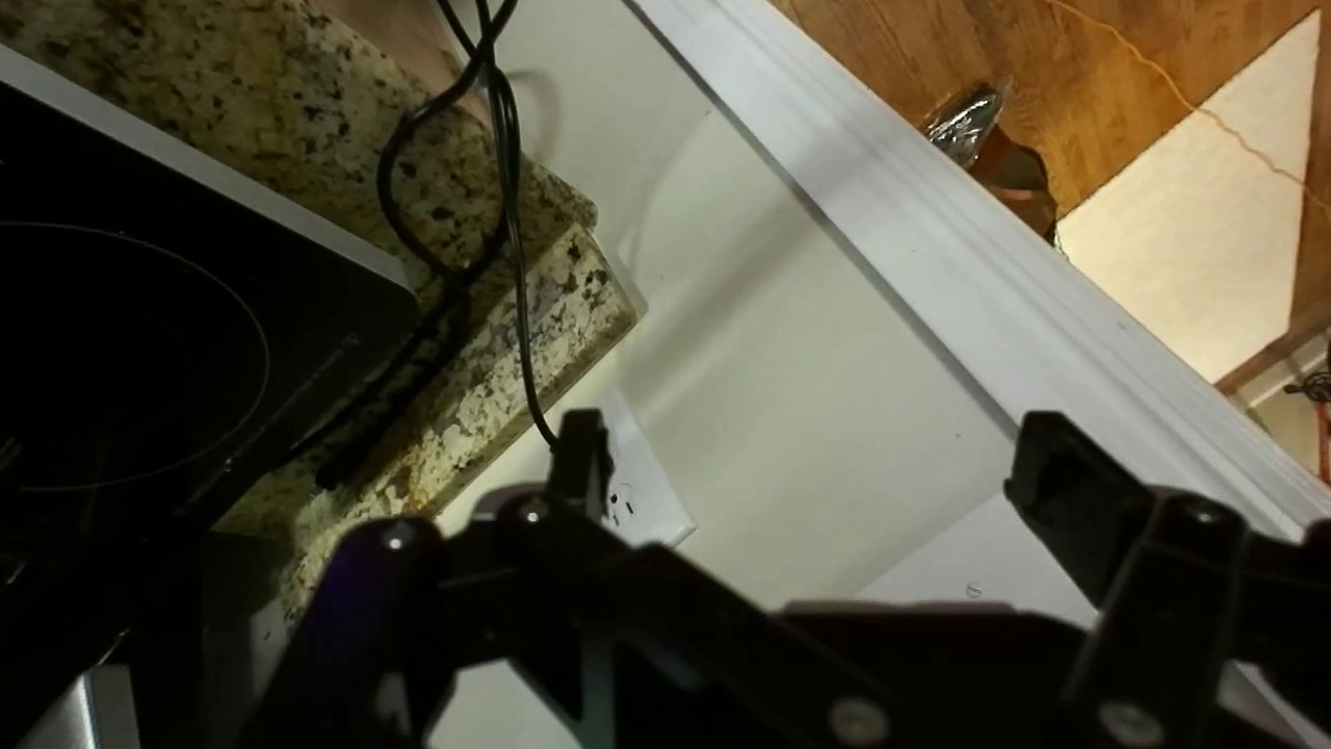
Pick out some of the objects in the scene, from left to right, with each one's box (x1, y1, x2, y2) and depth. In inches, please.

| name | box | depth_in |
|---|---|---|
| black induction cooktop | [0, 46, 417, 745] | 16.8 |
| black power cord | [280, 0, 555, 489] | 22.6 |
| brown object | [969, 128, 1058, 243] | 84.2 |

